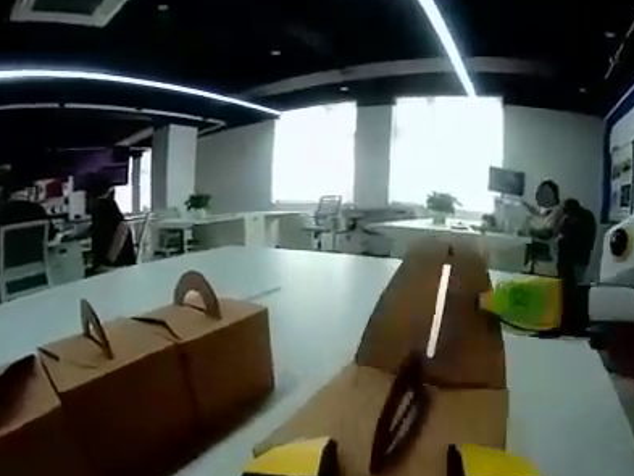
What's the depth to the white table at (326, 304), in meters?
0.578 m

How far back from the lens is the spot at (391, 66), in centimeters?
368.1 cm

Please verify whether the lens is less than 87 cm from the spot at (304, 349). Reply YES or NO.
YES

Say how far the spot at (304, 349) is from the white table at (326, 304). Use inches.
7.2 in

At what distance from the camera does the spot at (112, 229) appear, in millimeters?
2047 mm

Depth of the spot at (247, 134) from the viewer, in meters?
5.731 m

